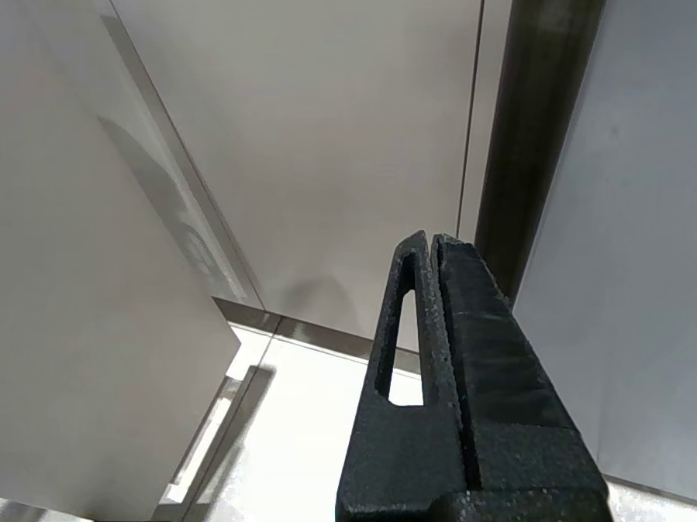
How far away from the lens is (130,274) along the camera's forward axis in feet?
1.949

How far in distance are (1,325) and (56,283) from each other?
59 millimetres

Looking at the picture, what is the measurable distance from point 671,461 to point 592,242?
446 millimetres

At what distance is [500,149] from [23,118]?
393 millimetres

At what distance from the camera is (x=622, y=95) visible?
0.855ft

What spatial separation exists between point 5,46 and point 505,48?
0.372 meters

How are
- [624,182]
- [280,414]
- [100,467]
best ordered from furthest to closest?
1. [280,414]
2. [100,467]
3. [624,182]

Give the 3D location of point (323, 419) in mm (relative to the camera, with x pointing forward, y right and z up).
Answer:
(883, -44, -278)

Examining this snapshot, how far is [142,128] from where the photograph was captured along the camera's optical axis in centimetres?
59.2

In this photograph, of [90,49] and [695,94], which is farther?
[90,49]

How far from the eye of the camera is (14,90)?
16.33 inches

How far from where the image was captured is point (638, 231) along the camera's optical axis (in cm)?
33.2

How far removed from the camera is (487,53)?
36.3cm

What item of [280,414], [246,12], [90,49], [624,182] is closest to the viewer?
[624,182]

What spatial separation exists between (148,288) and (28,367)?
0.161 m

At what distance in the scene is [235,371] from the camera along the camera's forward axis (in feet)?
3.164

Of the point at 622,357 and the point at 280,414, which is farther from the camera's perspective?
the point at 280,414

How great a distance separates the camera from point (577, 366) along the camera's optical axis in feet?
1.653

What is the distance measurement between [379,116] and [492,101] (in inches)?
4.01

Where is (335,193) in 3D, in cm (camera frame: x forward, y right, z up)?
(55.7, -1.4, 7.5)

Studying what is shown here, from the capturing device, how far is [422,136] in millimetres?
447

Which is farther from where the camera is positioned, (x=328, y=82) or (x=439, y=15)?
(x=328, y=82)

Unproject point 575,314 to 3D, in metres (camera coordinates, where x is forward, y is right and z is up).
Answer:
(0.432, 0.203, -0.048)
